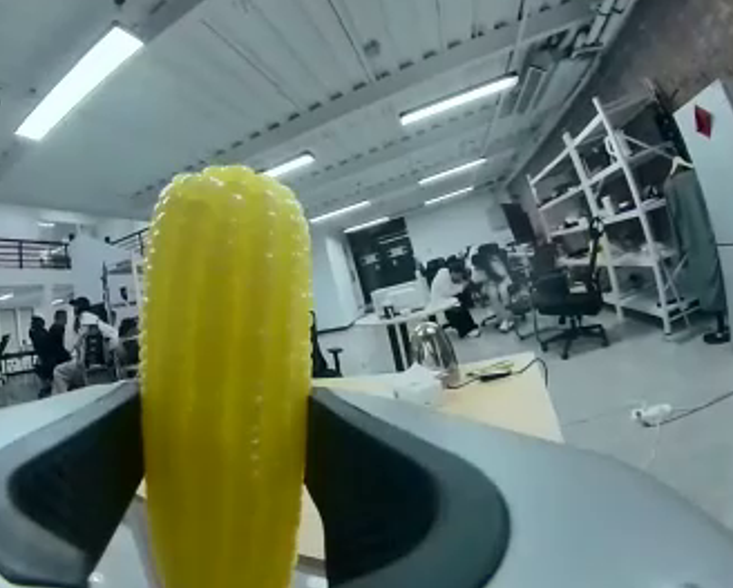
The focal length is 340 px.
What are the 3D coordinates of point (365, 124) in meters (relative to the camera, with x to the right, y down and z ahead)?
(0.085, -1.941, 3.730)

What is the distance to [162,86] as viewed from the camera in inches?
71.82

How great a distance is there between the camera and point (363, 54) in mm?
2403

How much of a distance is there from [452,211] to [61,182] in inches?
231.85

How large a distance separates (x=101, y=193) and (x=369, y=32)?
138.31 inches

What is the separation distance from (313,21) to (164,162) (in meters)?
2.226

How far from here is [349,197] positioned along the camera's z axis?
212.86 inches

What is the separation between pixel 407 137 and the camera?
4600 mm

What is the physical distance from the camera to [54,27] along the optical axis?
91.3 centimetres

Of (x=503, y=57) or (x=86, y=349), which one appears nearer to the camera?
(x=86, y=349)

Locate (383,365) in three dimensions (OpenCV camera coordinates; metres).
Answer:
(0.231, 0.916, 4.606)

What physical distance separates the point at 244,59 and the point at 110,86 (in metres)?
1.024

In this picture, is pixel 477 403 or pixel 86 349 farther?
pixel 86 349

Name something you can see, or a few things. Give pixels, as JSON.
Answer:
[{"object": "yellow corn cob", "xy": [224, 399]}]

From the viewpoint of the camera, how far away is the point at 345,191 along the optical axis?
17.608ft

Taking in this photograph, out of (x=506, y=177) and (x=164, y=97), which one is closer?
(x=164, y=97)

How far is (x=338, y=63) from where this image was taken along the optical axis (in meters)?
2.408

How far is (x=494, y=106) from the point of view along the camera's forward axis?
4.289m
